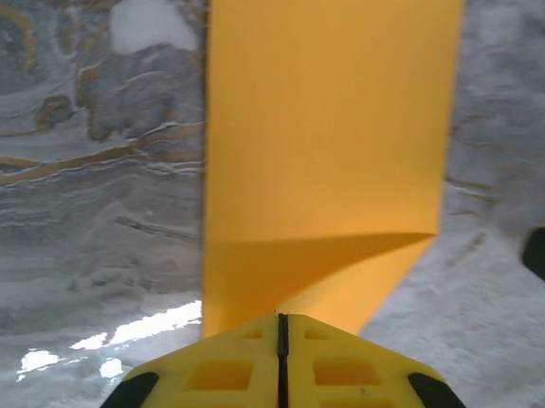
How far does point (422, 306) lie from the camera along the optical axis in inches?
6.13

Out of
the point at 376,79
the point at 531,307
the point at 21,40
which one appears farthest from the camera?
the point at 531,307

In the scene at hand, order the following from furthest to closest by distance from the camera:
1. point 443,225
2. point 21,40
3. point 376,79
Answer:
point 443,225 → point 376,79 → point 21,40

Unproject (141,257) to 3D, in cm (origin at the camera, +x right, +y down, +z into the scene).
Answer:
(-3.8, 1.5, 10.9)

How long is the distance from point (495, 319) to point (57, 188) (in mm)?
191

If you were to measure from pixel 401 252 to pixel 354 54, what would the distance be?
0.08 metres

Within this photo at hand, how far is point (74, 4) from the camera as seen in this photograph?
3.56 inches

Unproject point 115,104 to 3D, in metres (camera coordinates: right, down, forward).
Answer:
(-0.042, -0.026, 0.098)

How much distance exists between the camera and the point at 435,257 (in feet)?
0.50

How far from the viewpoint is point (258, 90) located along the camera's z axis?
11.2 cm

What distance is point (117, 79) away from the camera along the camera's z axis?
9.7 cm

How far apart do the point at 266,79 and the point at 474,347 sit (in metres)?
0.16

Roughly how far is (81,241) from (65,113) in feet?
0.11

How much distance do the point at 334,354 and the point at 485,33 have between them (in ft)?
0.46

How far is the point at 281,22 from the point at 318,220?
0.06 meters

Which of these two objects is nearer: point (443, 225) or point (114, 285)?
point (114, 285)

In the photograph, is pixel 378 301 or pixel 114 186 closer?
pixel 114 186

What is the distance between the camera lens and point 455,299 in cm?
16.3

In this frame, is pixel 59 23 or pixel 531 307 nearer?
pixel 59 23

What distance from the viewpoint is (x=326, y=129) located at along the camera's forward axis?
123mm

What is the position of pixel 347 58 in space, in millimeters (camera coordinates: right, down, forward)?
(25, -48, 121)

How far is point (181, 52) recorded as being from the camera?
102 mm

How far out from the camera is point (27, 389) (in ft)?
0.34
